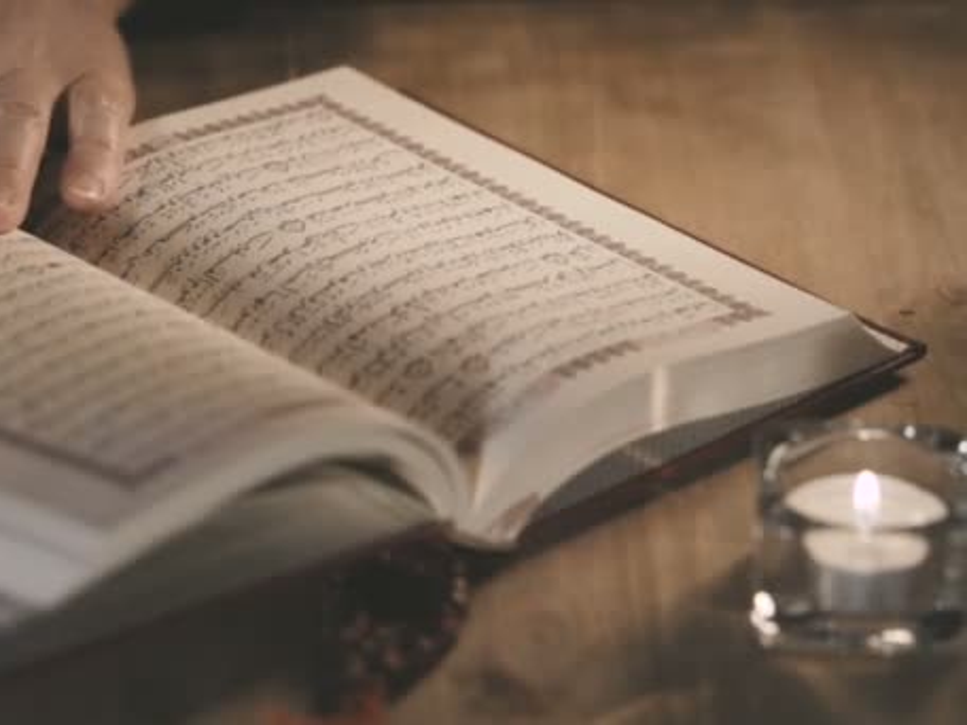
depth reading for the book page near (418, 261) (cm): 97.8
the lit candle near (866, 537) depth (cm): 86.8
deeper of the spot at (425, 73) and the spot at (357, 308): spot at (425, 73)
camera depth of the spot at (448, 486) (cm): 89.1
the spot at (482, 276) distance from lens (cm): 96.9
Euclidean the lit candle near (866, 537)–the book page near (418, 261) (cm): 17.3
